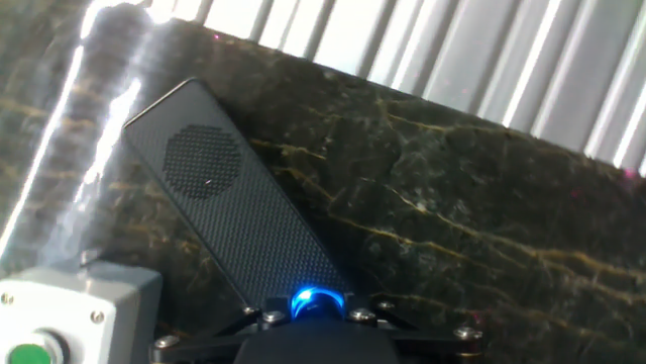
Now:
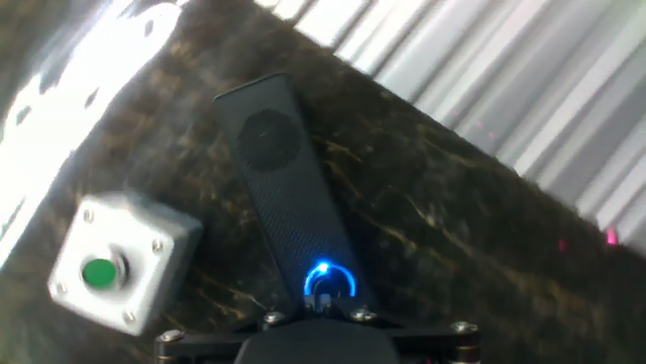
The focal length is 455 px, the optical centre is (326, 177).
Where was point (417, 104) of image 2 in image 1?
[370, 76]
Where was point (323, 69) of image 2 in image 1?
[251, 64]
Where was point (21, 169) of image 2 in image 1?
out of view
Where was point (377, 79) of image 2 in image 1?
[315, 60]
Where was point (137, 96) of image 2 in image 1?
[51, 147]
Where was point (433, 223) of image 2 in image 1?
[425, 210]
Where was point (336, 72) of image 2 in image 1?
[267, 63]
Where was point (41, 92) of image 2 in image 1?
out of view
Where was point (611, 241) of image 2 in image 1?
[631, 176]
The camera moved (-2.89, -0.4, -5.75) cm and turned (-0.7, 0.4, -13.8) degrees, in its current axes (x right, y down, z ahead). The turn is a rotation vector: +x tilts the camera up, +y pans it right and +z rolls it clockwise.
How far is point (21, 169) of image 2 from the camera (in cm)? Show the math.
Match in image 1: out of view, so can't triangulate
Depth by eye ≈ 38.6 cm
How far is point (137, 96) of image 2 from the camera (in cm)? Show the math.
Match in image 1: (51, 147)
Lens distortion: small
Corrected for the turn = (51, 147) rotated by (0.7, -0.4, 13.8) degrees = (62, 76)
Parallax in x = 62 - 137 = -75 px
Pixels from centre = 62 - 326 = -264 px
Depth = (focal length * move right - pixels from centre * move ahead) / parallax = (455 * (-2.89) - (-264) * (-5.75)) / (-75) = (-1314.95 - 1518) / (-75) = -2832.95 / (-75) = 37.8 cm
